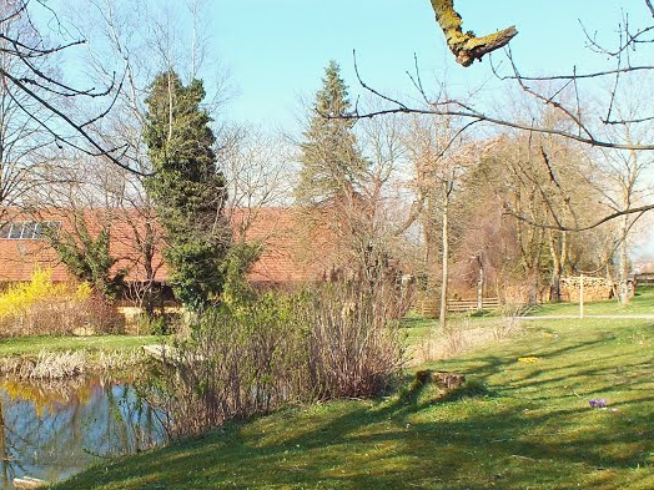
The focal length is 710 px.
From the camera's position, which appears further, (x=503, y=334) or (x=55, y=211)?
(x=55, y=211)

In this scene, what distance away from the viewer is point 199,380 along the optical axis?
8645mm

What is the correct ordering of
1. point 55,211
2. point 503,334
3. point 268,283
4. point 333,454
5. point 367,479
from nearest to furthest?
point 367,479, point 333,454, point 503,334, point 268,283, point 55,211

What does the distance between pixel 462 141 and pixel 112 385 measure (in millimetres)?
11819

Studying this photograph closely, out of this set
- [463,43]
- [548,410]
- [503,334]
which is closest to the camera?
[463,43]

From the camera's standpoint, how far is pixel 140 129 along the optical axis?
26.7 meters

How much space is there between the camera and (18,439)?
11.2 m

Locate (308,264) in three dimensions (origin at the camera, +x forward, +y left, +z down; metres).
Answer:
(28.26, 0.79, 0.84)

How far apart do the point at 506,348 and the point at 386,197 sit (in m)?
11.4

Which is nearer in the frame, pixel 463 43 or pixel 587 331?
pixel 463 43

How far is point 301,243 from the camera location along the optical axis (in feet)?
95.2

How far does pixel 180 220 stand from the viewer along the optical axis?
24109 millimetres

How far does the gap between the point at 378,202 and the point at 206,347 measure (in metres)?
15.5

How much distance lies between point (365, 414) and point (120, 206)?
21992mm

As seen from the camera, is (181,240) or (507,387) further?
(181,240)

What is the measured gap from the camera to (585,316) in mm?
24765

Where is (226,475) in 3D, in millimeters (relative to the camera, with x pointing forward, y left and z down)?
(5353, 785, 1809)

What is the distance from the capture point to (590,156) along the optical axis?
16.1 m

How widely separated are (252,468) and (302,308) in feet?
14.2

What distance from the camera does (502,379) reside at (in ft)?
34.8

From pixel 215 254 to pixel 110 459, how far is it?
1669 cm

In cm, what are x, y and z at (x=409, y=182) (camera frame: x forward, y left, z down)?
(2333, -252, -191)

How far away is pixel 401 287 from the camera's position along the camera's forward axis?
38.2ft
